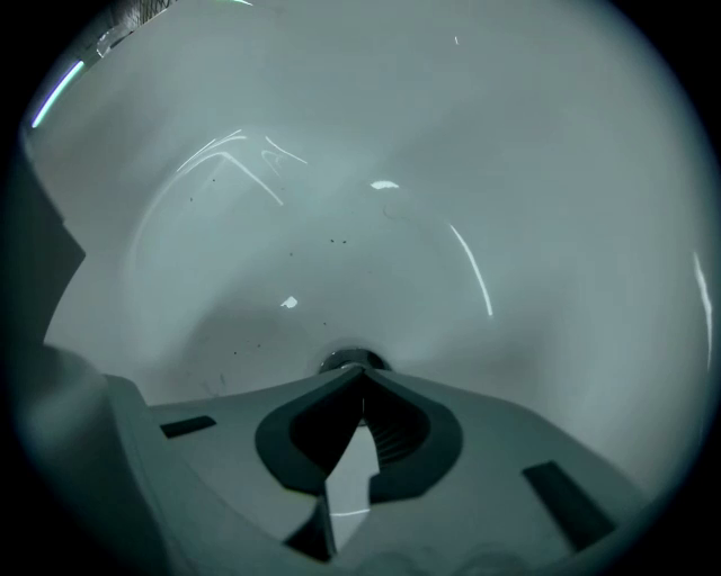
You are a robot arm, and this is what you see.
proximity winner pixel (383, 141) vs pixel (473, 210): pixel (473, 210)
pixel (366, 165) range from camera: 15.7 cm
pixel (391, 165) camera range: 14.3 cm
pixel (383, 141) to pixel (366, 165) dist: 3.1 cm
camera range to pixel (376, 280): 14.5 cm
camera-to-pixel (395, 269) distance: 13.9 cm
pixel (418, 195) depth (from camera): 13.3 cm
